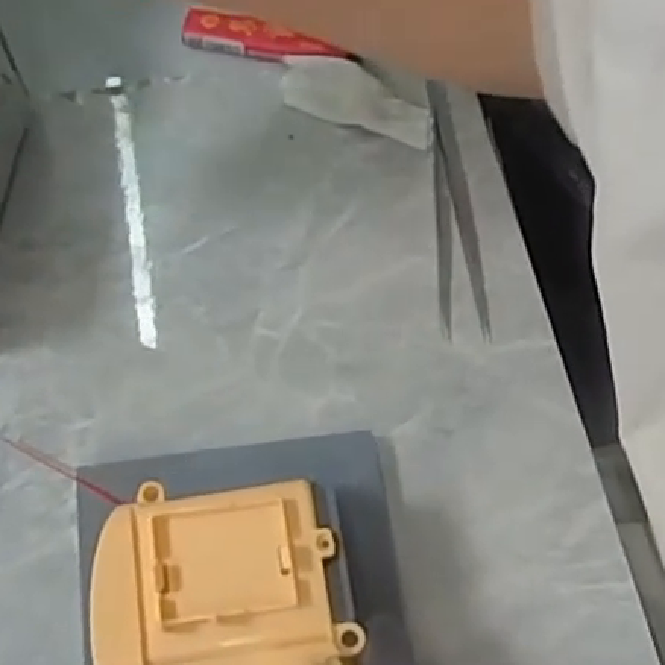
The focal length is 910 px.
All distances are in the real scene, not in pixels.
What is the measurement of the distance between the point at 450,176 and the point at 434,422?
114 mm

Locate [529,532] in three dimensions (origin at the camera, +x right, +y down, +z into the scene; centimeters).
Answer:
(7.2, 7.3, 32.6)

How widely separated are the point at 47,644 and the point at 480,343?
0.643ft

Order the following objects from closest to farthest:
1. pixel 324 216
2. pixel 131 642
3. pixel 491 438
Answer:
pixel 131 642 < pixel 491 438 < pixel 324 216

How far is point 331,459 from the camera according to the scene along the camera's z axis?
329mm

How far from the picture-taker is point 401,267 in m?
0.38

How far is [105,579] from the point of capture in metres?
0.26

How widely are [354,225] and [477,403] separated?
9.3 centimetres

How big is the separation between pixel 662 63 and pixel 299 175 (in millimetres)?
175

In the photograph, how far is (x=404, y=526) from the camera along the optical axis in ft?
1.06

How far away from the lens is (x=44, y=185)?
394 mm

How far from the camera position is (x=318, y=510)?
0.27 metres

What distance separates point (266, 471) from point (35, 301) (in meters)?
0.12

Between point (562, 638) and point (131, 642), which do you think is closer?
point (131, 642)

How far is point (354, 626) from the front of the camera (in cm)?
25.7

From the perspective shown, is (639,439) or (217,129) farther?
(217,129)

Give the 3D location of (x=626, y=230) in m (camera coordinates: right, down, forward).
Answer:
(0.091, -0.032, 0.286)

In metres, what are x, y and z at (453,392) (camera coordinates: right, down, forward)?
(0.047, 0.023, 0.351)

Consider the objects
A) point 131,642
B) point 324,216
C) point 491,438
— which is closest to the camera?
point 131,642

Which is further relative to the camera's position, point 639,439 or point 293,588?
point 639,439

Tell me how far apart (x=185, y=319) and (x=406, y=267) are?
92mm

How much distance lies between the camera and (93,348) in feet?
1.18

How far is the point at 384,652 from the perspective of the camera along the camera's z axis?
0.26 m
